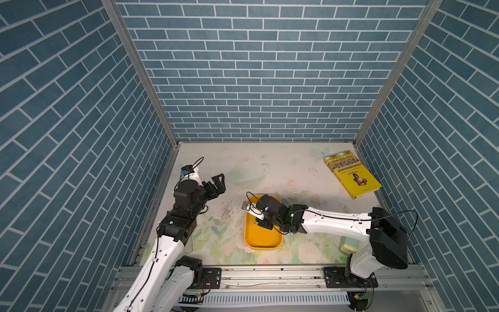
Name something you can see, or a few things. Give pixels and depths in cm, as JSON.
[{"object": "yellow book", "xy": [359, 182], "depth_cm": 100.8}]
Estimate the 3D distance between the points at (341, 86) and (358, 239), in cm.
78.0
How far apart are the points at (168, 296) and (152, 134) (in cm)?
78.7
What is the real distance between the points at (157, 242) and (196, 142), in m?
0.855
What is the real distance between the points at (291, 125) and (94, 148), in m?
0.939
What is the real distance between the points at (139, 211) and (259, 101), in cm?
80.6
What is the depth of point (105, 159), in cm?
70.2
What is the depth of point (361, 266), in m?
0.584
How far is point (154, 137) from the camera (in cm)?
103.8
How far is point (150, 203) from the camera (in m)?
0.999
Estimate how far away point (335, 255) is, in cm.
81.8
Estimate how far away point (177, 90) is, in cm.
98.6
